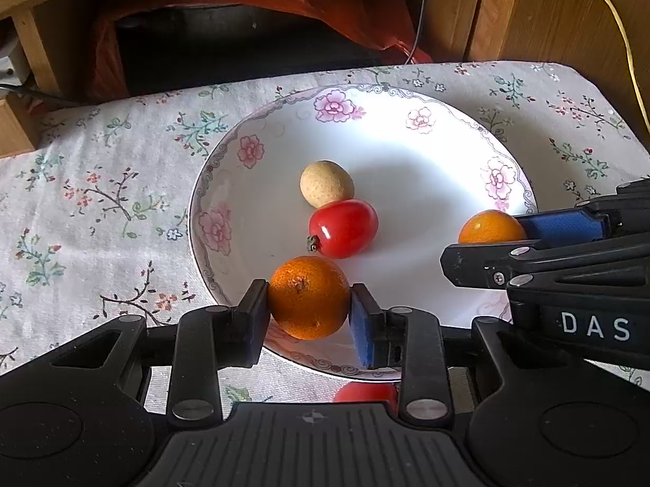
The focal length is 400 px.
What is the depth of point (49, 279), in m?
0.196
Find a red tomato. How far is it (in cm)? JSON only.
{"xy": [344, 228], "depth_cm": 18.8}
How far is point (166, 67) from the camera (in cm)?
34.9
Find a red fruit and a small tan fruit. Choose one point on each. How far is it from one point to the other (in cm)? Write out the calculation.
Red fruit: at (364, 392), depth ≈ 15.0 cm
Small tan fruit: at (327, 184), depth ≈ 20.6 cm
Offset across the image ≈ 8.9 cm
Depth offset = 20.6 − 15.0 = 5.6 cm
Straight-line distance = √(offset across the image² + depth offset²) = √(8.9² + 5.6²) = 10.5 cm
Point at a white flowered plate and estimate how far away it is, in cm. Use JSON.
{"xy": [420, 172], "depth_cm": 23.7}
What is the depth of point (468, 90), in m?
0.296
